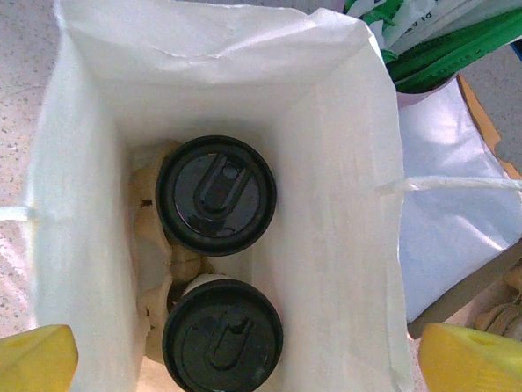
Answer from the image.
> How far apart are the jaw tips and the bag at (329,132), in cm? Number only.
12
